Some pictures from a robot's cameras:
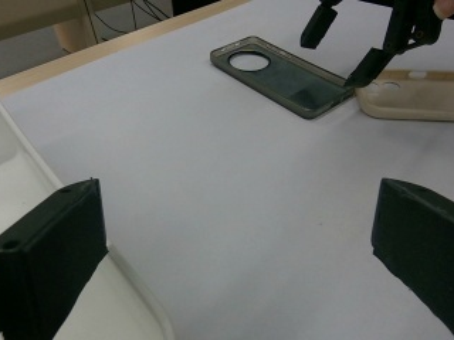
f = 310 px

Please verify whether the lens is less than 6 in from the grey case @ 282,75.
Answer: nope
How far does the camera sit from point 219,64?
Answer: The estimated depth of point 219,64 from the camera is 15.0 in.
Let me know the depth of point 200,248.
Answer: Point 200,248 is at a depth of 8.0 in.
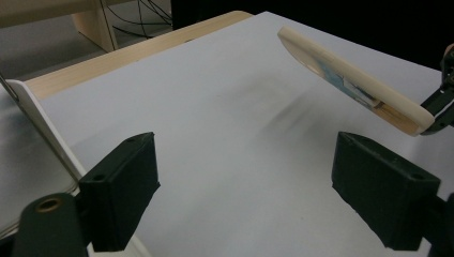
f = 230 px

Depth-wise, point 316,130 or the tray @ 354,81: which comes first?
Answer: Between the tray @ 354,81 and point 316,130, the nearer to the camera turns out to be the tray @ 354,81.
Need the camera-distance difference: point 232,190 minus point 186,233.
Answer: With point 186,233 set to zero depth, point 232,190 sits at 1.4 in.
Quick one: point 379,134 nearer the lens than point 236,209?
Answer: nope
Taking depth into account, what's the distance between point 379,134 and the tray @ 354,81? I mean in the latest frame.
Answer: The tray @ 354,81 lies at a distance from point 379,134 of about 6.2 in.
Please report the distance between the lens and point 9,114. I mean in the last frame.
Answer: Point 9,114 has a depth from the camera of 7.9 in.
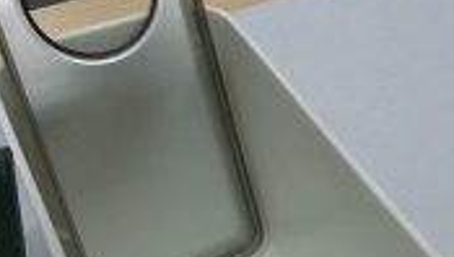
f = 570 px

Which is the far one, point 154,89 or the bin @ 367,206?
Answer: Checking point 154,89 against the bin @ 367,206, the farther from the camera turns out to be point 154,89.
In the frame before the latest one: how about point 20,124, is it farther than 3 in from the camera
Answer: yep
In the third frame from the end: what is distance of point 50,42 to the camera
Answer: Point 50,42 is at a depth of 82.4 in.
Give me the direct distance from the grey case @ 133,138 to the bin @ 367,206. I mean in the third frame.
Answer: Straight-line distance, the grey case @ 133,138 to the bin @ 367,206: 3.7 in.
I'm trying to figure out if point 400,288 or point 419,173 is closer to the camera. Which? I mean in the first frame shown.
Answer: Measured from the camera, the closer of point 400,288 and point 419,173 is point 400,288.
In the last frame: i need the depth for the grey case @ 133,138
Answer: In camera coordinates, the grey case @ 133,138 has a depth of 8.7 in.
